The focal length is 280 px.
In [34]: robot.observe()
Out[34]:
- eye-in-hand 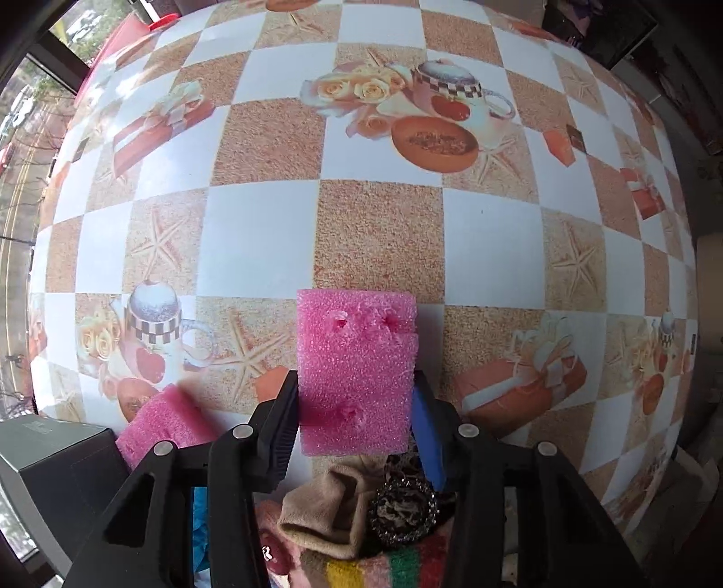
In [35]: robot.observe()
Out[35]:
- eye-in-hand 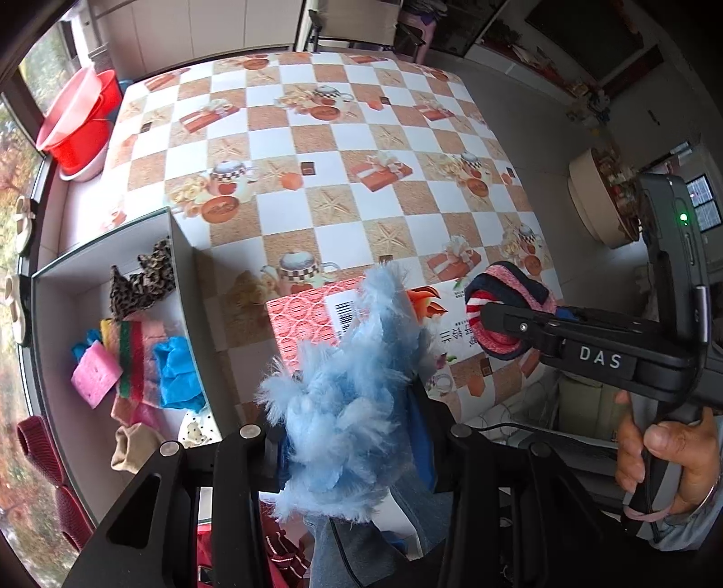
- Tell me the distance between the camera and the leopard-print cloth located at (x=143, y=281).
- The depth is 21.6 cm.
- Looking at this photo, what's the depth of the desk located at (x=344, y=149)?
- The desk located at (x=344, y=149) sits about 37.1 cm away.
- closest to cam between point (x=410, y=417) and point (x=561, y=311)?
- Point (x=410, y=417) is in front.
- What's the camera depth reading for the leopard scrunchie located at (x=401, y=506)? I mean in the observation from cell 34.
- Roughly 9.7 cm.
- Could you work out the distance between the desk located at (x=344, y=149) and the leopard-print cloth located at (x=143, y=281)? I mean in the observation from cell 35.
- Approximately 32.6 cm.
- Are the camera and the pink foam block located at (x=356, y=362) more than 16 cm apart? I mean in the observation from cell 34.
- Nope.
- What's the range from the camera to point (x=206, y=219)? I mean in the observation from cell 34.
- It's about 13.2 cm away.
